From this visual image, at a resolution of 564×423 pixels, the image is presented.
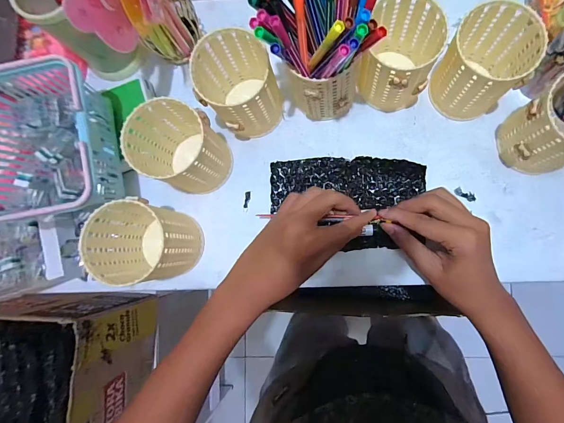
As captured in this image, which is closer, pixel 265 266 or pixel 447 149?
pixel 265 266

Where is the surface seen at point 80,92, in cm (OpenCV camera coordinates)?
(-20.4, -12.3, 35.0)

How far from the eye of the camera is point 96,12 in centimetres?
30.2

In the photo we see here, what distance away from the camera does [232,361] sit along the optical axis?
144.3cm

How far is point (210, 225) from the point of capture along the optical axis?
42.0 cm

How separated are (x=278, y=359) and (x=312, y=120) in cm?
52.7

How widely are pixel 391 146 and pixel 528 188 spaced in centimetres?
17.1

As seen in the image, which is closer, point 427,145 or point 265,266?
point 265,266

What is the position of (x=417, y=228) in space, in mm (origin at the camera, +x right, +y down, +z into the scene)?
(139, 17, 310)

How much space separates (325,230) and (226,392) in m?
1.364

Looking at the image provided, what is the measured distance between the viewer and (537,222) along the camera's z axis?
1.141 feet

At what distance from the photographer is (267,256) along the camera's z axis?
323mm

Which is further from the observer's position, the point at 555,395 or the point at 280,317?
the point at 280,317

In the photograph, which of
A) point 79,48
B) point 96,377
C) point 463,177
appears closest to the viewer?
point 463,177

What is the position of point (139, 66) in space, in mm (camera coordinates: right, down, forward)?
(-192, -200, 459)

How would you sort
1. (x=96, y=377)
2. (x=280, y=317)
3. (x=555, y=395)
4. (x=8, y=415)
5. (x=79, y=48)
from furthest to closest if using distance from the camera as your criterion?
1. (x=280, y=317)
2. (x=8, y=415)
3. (x=96, y=377)
4. (x=79, y=48)
5. (x=555, y=395)

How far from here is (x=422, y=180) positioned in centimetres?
37.4

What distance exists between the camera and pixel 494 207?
0.360m

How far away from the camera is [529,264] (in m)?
0.347

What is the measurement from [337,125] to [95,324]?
0.557m

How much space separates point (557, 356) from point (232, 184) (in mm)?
1809

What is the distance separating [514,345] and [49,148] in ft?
1.728

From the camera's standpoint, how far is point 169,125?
40.5 centimetres
